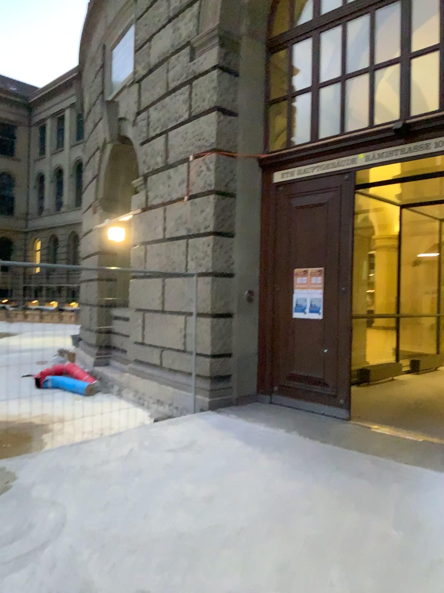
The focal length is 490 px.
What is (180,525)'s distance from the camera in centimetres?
310

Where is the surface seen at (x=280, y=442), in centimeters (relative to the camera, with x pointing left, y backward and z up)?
(-54, -455, -141)

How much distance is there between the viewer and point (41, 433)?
14.8ft

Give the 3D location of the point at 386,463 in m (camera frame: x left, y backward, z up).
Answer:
(-1.40, -4.16, -1.46)

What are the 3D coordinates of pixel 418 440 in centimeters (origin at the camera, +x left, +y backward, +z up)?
(-192, -477, -145)

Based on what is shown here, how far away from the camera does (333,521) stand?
3.16 meters

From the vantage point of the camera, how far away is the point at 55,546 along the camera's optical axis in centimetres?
281

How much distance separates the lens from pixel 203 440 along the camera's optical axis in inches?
179

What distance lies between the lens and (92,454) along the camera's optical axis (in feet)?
13.9

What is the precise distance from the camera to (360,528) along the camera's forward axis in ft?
10.1

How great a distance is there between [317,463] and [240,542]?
4.68ft

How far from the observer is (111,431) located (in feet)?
16.0

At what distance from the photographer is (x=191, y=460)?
4133mm

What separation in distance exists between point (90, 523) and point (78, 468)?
907 millimetres
